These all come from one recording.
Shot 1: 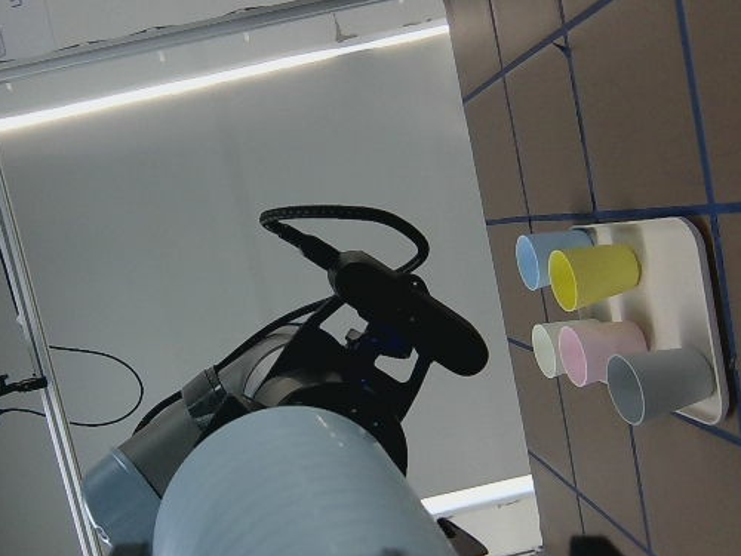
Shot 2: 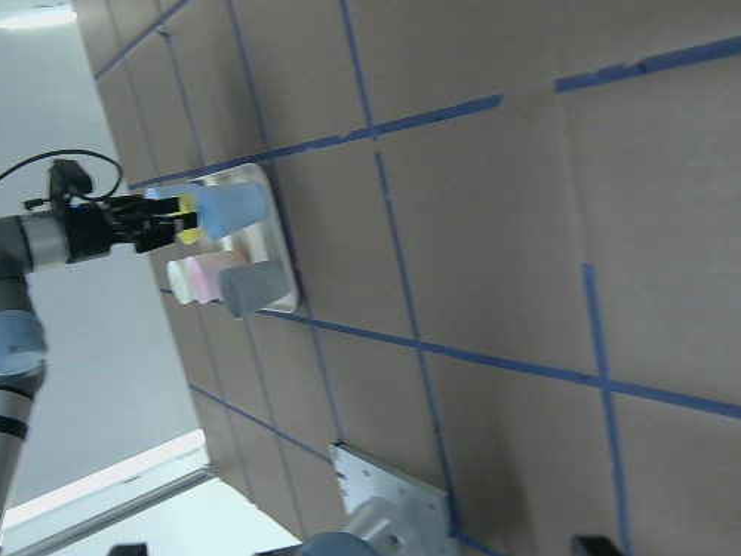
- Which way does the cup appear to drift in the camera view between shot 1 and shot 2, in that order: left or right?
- Left.
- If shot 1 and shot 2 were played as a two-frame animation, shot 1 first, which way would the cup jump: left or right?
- Left.
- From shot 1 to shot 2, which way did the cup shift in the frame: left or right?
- Left.
